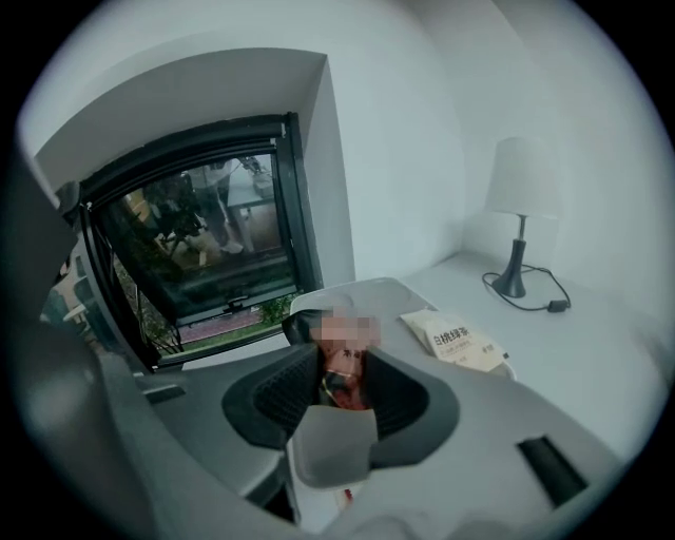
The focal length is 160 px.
Operator: dist the surface at (464, 170) to the red packet located at (345, 389)?
Robot: About 84.2 cm.
Operator: dist the surface at (335, 306) to the surface at (243, 308)?
Robot: About 81.2 cm.
Operator: dist the surface at (323, 179) to the surface at (396, 136)?
Robot: About 22.3 cm.
Operator: dist the surface at (391, 226) to the surface at (285, 177)?
Robot: About 39.3 cm.
